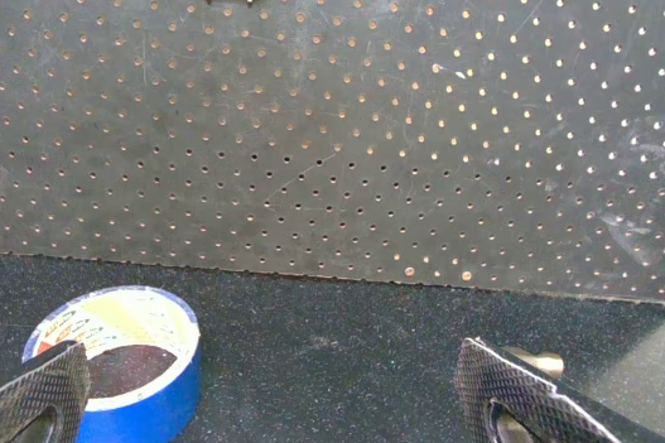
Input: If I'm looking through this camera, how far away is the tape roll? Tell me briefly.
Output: About 0.280 m.
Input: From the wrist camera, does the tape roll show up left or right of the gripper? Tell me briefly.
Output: That's left.
